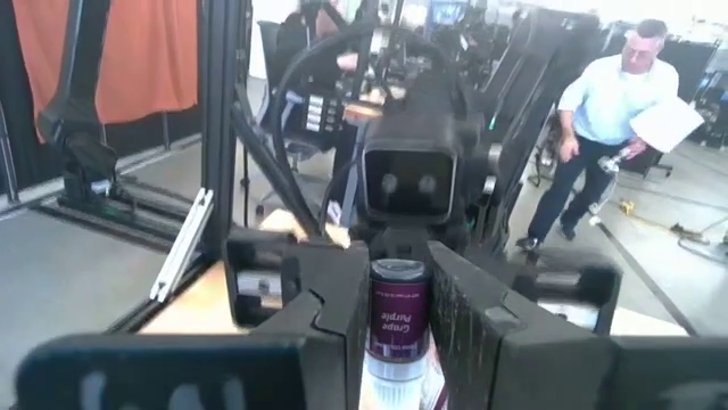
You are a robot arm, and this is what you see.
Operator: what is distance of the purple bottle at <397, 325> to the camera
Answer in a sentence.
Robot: Along the camera's viewing axis, the purple bottle at <397, 325> is 3.7 in out.
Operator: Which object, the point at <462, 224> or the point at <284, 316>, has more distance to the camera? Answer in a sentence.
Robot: As for the point at <462, 224> and the point at <284, 316>, the farther away is the point at <462, 224>.
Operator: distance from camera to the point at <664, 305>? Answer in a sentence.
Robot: In camera coordinates, the point at <664, 305> has a depth of 93.8 in.
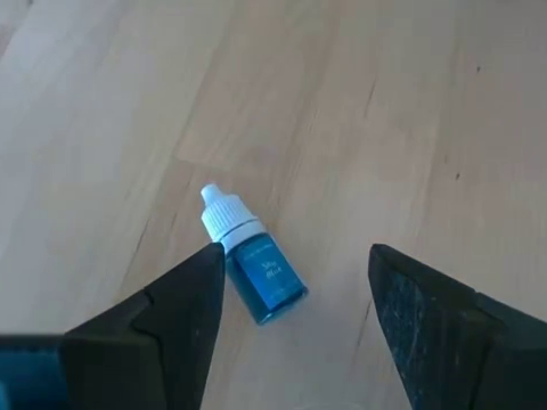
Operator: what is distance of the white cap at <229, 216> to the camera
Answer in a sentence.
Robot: Along the camera's viewing axis, the white cap at <229, 216> is 4.6 in out.
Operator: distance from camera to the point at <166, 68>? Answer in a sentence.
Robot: In camera coordinates, the point at <166, 68> has a depth of 6.1 in.
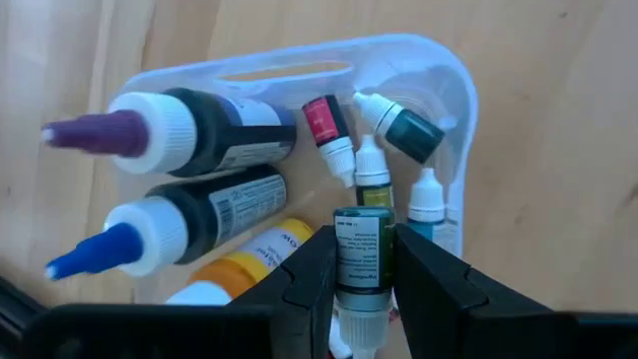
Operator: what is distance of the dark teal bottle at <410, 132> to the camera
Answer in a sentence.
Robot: Along the camera's viewing axis, the dark teal bottle at <410, 132> is 6.1 in out.
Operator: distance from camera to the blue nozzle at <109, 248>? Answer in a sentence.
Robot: In camera coordinates, the blue nozzle at <109, 248> has a depth of 4.2 in.
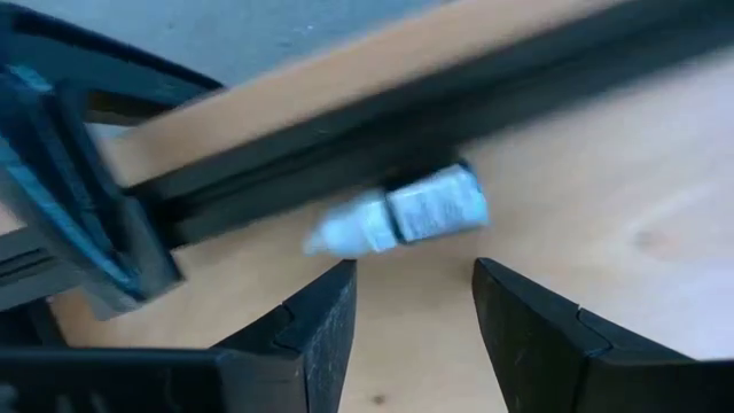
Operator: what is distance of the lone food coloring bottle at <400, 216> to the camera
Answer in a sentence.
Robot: Along the camera's viewing axis, the lone food coloring bottle at <400, 216> is 3.9 in out.
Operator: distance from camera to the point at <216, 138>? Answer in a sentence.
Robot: In camera coordinates, the point at <216, 138> has a depth of 4.5 in.
